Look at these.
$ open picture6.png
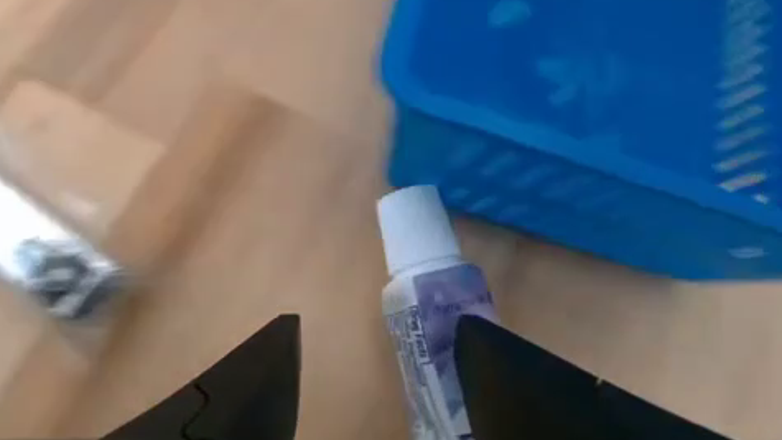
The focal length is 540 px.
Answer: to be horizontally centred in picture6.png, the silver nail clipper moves right.
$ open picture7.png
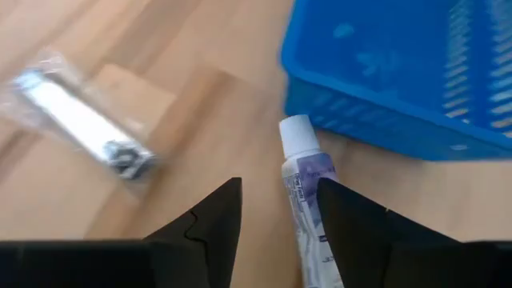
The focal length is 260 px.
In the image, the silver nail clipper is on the left.
